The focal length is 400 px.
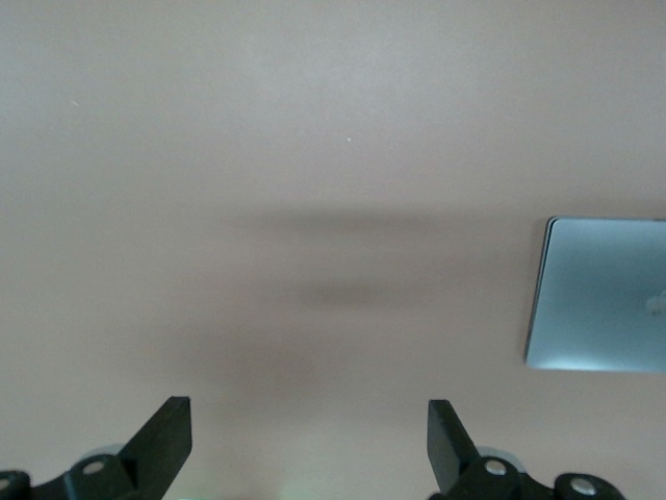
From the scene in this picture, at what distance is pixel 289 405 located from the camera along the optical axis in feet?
1.908

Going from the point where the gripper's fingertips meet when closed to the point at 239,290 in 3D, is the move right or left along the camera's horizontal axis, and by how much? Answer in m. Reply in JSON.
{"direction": "left", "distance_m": 0.117}

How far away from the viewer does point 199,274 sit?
0.528m

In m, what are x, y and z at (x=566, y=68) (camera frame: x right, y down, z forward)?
(0.257, -0.208, 0.446)

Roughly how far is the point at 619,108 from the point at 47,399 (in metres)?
0.852

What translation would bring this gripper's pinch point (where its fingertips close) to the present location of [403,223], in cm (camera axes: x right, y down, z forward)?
(9.4, -10.1, 33.7)

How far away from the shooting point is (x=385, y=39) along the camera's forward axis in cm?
44.2

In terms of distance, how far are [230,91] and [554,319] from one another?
496mm

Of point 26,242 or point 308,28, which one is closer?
point 308,28

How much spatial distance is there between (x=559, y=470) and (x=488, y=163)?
0.476m

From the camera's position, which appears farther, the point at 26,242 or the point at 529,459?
the point at 529,459

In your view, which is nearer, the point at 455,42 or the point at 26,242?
the point at 455,42

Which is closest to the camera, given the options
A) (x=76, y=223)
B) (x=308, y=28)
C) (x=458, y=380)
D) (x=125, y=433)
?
(x=308, y=28)

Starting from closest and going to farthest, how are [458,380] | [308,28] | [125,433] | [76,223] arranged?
[308,28] → [76,223] → [458,380] → [125,433]

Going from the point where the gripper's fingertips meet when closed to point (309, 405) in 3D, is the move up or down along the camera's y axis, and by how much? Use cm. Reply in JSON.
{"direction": "down", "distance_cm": 15.6}

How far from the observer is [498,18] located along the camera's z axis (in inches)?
17.07

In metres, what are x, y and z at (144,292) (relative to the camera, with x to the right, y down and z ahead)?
(-0.257, 0.050, 0.537)

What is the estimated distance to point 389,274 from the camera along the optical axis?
20.51 inches

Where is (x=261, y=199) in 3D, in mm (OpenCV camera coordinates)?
(-92, -68, 498)

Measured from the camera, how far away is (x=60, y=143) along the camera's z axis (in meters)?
0.485

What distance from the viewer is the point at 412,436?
0.591 metres

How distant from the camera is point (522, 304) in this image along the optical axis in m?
0.528

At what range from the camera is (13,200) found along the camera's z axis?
50.6cm

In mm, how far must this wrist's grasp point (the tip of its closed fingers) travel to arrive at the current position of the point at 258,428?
484

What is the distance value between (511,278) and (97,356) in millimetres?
579

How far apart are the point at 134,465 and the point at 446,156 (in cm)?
44.6

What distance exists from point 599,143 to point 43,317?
751 mm
